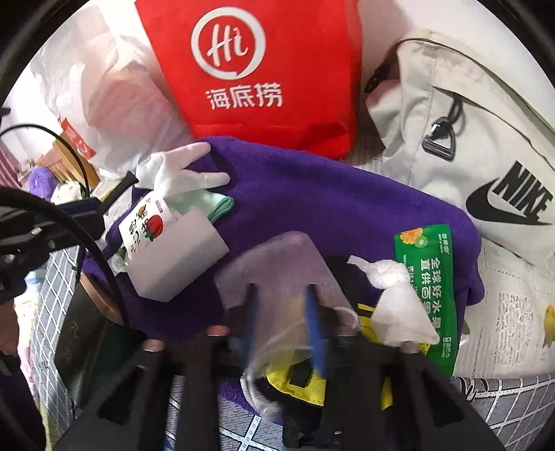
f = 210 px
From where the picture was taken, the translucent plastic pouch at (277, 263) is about 0.168 m away.
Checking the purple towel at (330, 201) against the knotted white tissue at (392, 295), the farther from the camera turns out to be the purple towel.
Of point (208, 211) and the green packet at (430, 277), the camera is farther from point (208, 211).
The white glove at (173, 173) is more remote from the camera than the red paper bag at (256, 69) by 0.031 m.
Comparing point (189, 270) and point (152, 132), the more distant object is point (152, 132).
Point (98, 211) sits 0.097 m from the camera.
